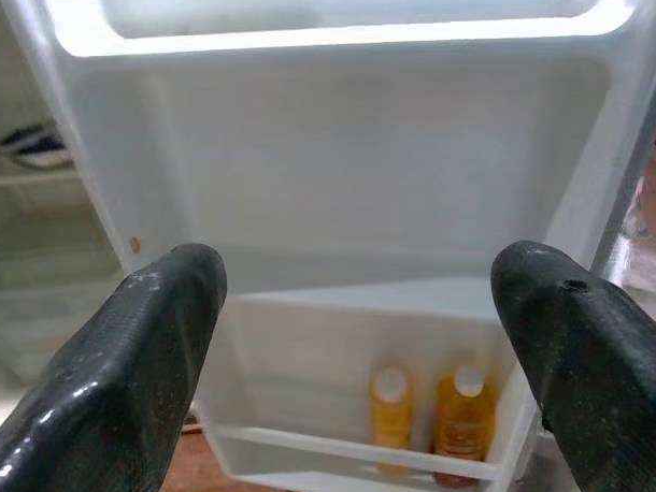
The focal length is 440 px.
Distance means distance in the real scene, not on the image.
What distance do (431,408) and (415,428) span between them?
0.048m

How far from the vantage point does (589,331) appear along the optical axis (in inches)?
2.63

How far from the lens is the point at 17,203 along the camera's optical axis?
0.847 meters

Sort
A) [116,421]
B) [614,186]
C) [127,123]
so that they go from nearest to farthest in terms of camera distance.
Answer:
1. [116,421]
2. [614,186]
3. [127,123]

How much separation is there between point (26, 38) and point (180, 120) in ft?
0.360

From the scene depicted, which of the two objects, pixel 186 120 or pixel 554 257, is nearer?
pixel 554 257

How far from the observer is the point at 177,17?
0.303 metres

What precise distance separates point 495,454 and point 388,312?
252 mm

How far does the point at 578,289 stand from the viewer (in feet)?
0.242

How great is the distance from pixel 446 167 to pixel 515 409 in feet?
0.840

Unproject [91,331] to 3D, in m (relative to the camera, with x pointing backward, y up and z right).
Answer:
(-0.064, -0.012, -0.034)

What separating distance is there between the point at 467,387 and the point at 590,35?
1.239ft

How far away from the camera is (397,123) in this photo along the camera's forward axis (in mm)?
320

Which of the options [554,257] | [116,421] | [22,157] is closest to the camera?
[116,421]

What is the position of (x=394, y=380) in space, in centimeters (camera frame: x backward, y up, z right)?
(-52.2, -16.2, 7.9)

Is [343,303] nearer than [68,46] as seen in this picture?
No

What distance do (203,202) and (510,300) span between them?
1.183ft

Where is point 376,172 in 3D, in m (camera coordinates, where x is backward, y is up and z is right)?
(-0.356, 0.060, 0.040)

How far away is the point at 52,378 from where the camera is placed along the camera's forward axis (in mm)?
58

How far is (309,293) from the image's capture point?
0.387 m

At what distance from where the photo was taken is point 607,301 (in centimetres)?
6.9

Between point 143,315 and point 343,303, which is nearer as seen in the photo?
point 143,315

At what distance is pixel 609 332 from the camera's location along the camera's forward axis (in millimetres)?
64
